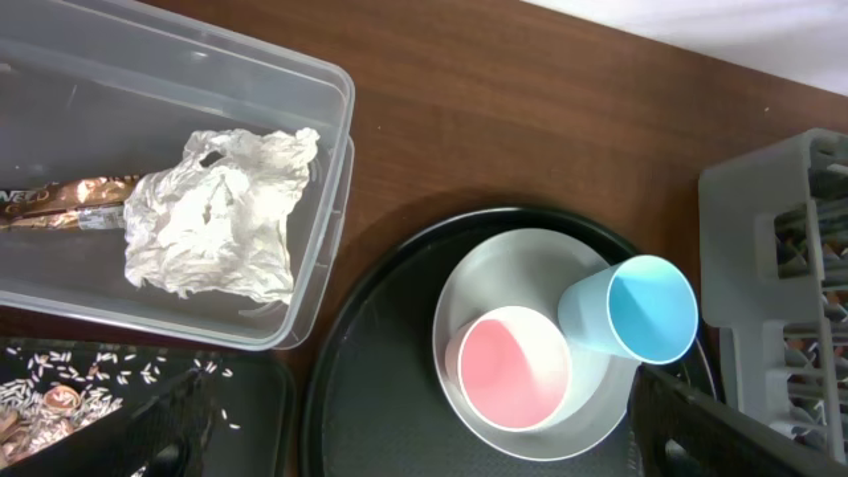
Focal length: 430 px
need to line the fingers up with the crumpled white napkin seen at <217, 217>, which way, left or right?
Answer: It's left for the crumpled white napkin seen at <217, 217>.
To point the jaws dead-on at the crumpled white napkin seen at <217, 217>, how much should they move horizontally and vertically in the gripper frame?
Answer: The alignment correction needed for the crumpled white napkin seen at <217, 217> in the gripper's frame is 14.1 centimetres left and 4.3 centimetres down.
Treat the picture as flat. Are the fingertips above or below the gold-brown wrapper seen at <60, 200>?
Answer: In the picture, the fingertips are below the gold-brown wrapper seen at <60, 200>.
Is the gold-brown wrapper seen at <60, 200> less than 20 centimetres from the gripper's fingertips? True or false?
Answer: false
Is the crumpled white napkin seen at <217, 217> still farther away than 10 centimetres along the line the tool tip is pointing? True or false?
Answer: true
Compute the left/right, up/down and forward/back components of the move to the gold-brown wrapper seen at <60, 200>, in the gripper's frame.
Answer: Using the gripper's own axes, the move from the fingertips to the gold-brown wrapper seen at <60, 200> is 25.2 centimetres left, 3.3 centimetres down and 20.5 centimetres forward.
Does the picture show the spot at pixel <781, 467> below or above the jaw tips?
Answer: In the picture, the spot at pixel <781, 467> is below the jaw tips.
